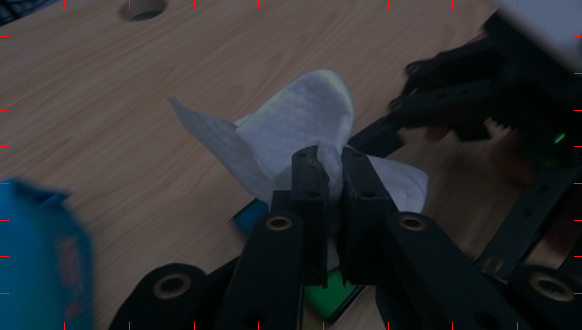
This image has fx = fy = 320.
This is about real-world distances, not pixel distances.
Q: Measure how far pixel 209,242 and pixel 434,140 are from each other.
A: about 138 millimetres
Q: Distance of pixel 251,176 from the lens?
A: about 119 millimetres
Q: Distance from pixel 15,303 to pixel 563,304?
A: about 159 millimetres
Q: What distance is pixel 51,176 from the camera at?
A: about 212 millimetres
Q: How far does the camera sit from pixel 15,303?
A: about 115 millimetres
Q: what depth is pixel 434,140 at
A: about 169 millimetres
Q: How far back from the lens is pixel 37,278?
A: about 126 millimetres
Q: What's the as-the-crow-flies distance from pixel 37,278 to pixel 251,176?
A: about 95 millimetres
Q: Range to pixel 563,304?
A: about 50 millimetres
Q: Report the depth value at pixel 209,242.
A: about 182 millimetres
